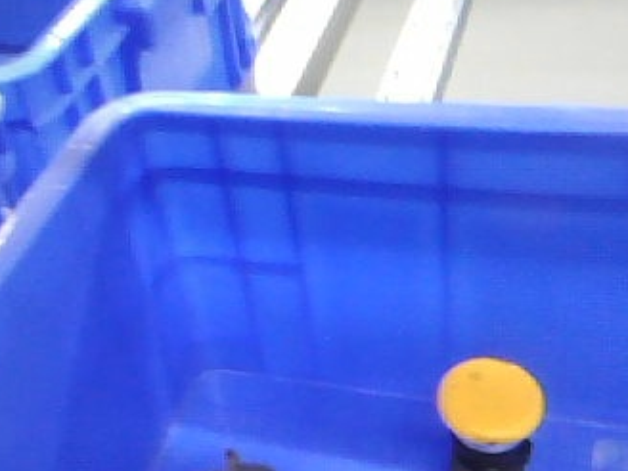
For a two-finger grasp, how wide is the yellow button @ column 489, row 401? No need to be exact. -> Around 38 millimeters
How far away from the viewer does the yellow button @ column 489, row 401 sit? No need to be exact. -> Around 352 millimeters
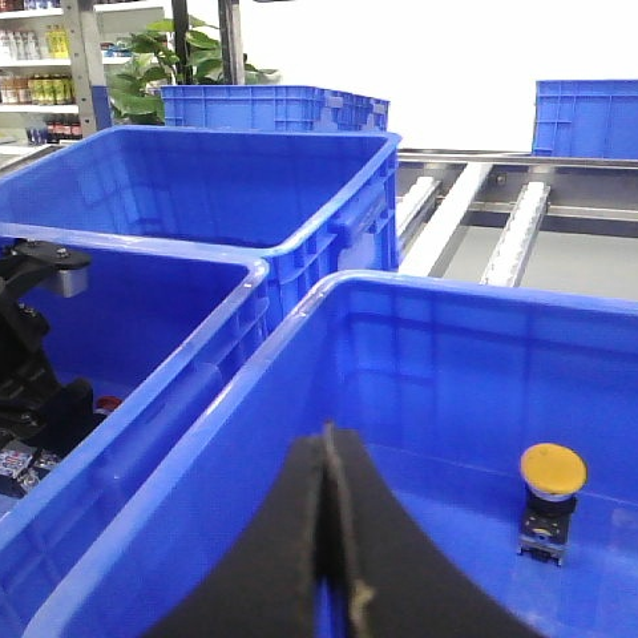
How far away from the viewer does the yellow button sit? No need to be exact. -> Around 403 millimeters
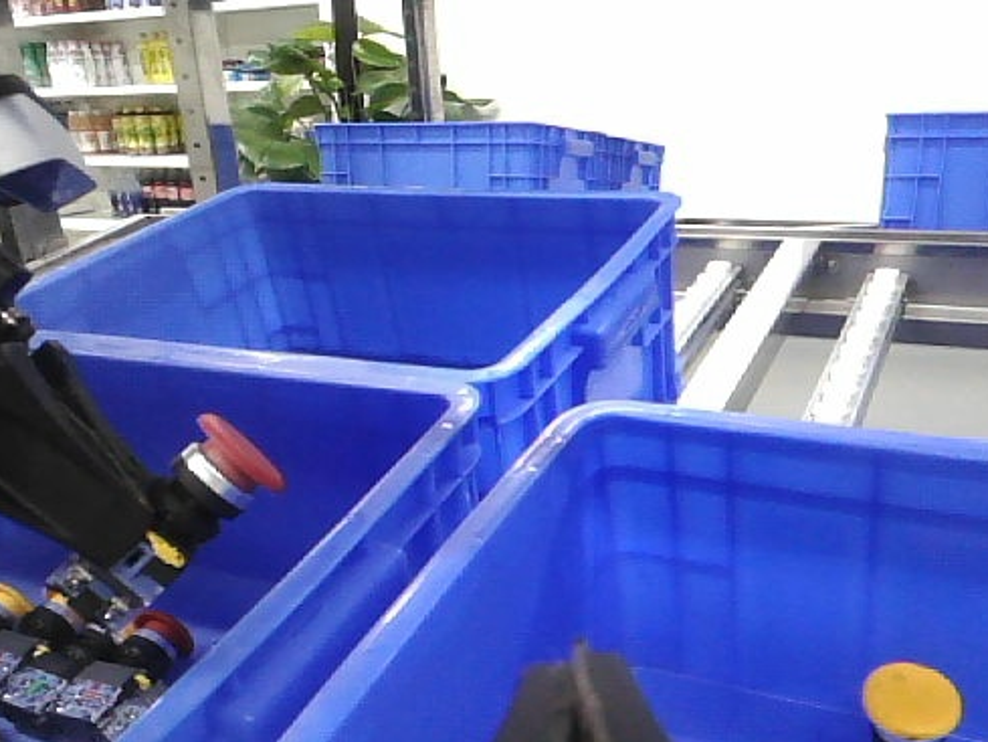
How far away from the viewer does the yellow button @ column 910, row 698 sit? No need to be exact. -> Around 404 millimeters
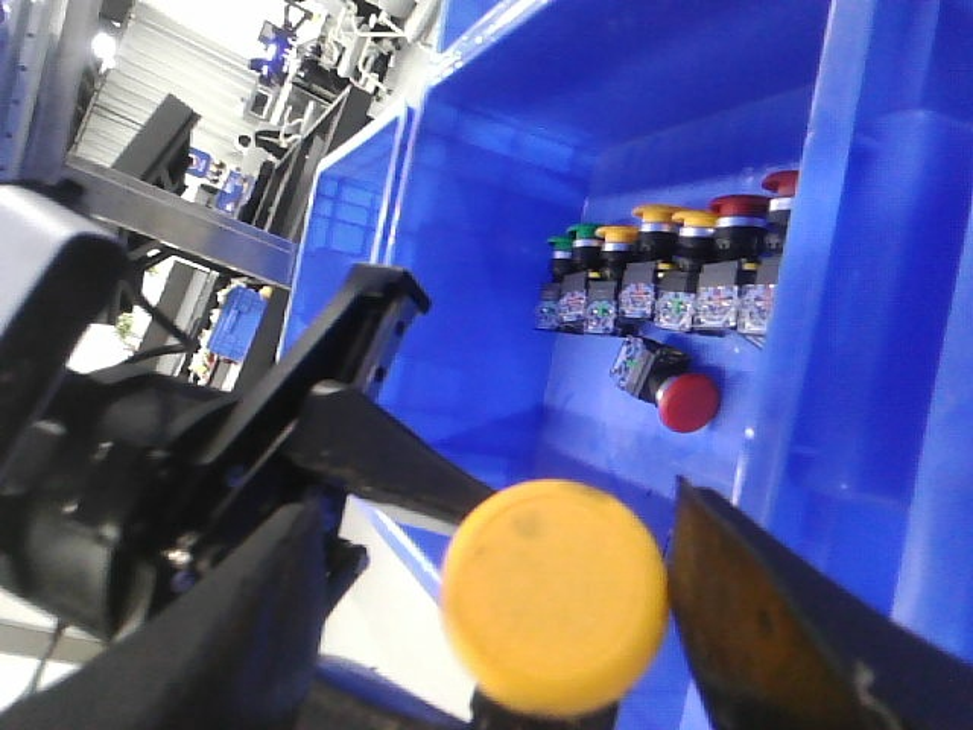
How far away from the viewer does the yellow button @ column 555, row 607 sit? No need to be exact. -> Around 112 millimeters
